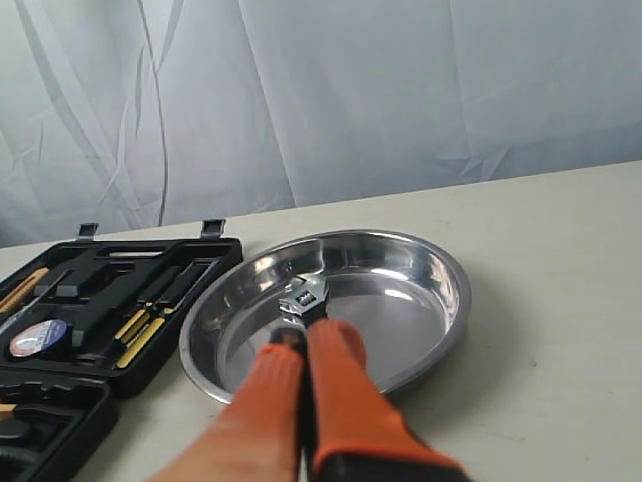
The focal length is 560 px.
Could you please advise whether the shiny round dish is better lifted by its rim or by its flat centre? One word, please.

Rim

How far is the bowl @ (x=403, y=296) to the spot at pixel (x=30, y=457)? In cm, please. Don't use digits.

thirty-two centimetres

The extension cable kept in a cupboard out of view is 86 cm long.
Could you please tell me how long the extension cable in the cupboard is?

The extension cable is 86 cm long.

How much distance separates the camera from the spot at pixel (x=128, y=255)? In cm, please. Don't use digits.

seventy centimetres

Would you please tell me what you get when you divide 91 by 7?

Dividing 91 by 7 gives 13.

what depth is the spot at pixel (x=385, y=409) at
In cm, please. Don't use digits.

nine centimetres

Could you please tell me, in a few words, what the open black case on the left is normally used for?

Storing and carrying tools

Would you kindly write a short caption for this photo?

An orange-tipped gripper reaches towards a small item in a shiny metal bowl.

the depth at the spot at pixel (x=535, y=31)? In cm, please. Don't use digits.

sixty-five centimetres

